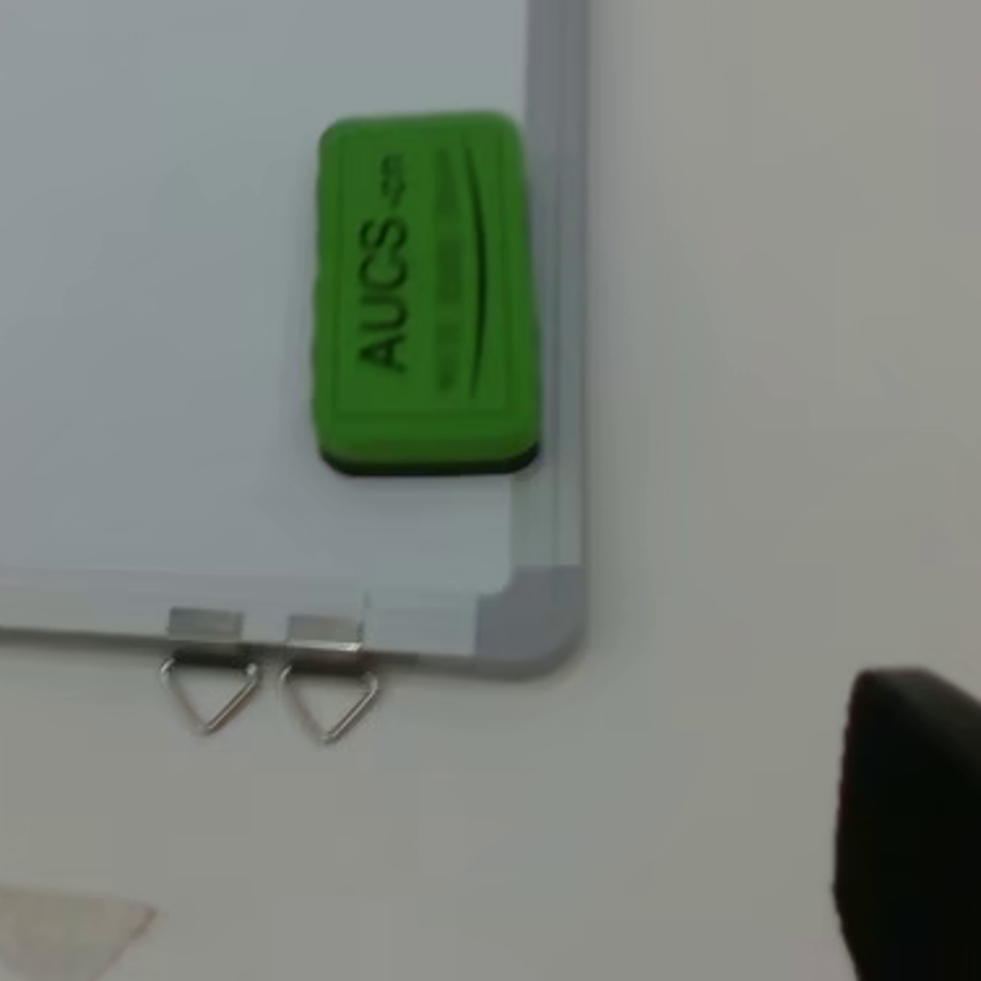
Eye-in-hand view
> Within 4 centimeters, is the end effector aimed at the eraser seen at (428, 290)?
no
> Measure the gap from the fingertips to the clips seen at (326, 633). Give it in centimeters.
Roughly 28.1 centimeters.
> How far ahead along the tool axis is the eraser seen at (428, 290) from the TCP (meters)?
Close to 0.306 meters.
